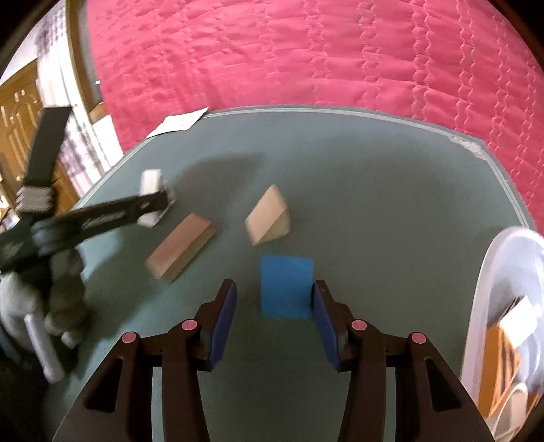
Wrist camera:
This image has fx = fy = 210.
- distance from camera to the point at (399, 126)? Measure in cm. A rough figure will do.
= 27
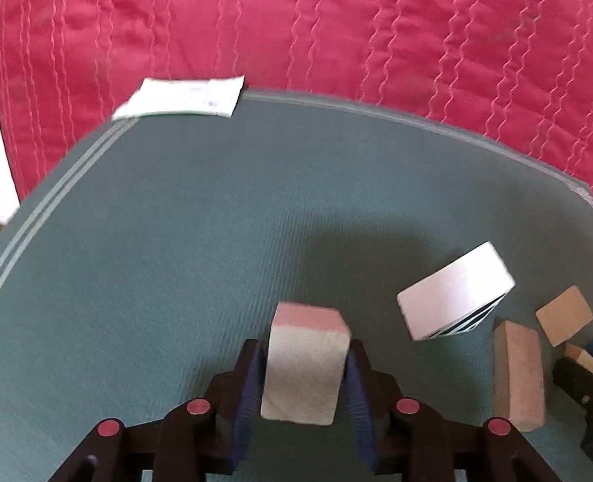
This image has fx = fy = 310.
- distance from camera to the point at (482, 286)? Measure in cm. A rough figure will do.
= 13
